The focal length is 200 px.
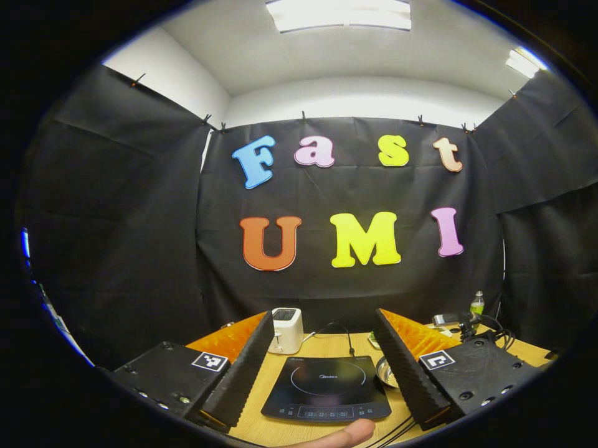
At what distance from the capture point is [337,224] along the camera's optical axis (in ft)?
3.135

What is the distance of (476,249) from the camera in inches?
29.03

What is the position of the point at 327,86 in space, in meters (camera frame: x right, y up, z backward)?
(0.250, 1.796, -1.759)

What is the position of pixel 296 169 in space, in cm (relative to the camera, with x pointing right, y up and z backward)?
(-1.8, 33.8, -105.4)

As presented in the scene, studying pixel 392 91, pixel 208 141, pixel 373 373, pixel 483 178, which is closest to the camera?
pixel 373 373

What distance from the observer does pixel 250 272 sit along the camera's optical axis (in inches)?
36.75

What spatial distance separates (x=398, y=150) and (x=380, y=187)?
0.319 m

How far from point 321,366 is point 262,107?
245.6cm

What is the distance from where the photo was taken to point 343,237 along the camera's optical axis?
36.96 inches

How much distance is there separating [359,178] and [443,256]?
2.132ft

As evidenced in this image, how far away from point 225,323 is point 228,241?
0.493 metres

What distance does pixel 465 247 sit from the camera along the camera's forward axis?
2.540 ft

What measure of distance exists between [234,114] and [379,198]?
6.656ft

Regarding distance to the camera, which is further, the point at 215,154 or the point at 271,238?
the point at 215,154

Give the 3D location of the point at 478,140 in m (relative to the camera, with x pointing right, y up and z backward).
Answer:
(1.229, 0.697, -0.852)

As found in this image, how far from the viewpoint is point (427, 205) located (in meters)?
0.895

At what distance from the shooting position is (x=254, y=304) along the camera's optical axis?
2.929ft

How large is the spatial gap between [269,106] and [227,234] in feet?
5.751

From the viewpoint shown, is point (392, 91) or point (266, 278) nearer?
point (266, 278)

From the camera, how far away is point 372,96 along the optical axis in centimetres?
152.3

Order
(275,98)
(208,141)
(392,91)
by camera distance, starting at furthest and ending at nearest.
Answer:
1. (275,98)
2. (392,91)
3. (208,141)

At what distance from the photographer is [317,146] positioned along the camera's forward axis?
1069mm

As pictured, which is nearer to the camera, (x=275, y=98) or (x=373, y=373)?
(x=373, y=373)
